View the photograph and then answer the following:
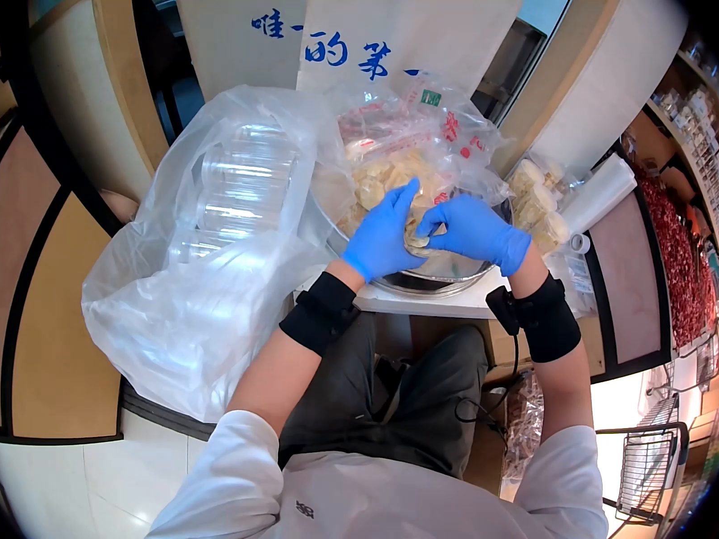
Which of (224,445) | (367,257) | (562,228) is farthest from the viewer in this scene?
(562,228)

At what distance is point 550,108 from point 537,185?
8.76 inches

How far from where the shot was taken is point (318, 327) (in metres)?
0.336

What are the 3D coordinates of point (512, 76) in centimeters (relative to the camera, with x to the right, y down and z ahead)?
(46.3, -57.0, 57.5)

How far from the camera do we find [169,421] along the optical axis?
27.19 inches

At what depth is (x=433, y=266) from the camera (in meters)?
0.536

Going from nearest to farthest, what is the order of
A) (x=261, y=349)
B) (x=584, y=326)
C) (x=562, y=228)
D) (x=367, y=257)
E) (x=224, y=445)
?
(x=224, y=445)
(x=261, y=349)
(x=367, y=257)
(x=562, y=228)
(x=584, y=326)

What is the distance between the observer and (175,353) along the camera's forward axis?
0.223 m

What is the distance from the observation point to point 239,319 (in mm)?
286

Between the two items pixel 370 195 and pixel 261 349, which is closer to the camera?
pixel 261 349

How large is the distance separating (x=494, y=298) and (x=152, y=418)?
1.104 m

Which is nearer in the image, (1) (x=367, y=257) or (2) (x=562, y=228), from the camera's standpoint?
(1) (x=367, y=257)

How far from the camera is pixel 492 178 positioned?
1.476 feet

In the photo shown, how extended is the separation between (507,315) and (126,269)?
0.559 meters

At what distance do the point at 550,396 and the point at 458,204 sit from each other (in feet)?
0.943

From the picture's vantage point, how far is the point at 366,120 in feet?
1.843

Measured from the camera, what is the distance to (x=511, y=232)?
0.952 feet

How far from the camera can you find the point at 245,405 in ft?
0.905

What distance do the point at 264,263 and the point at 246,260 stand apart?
0.84 inches

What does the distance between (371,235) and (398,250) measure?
43 millimetres

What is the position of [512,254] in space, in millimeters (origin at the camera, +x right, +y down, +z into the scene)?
(173, -17, 279)

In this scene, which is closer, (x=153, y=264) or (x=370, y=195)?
(x=153, y=264)

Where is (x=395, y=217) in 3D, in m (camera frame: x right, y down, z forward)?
(0.049, -0.070, 0.367)
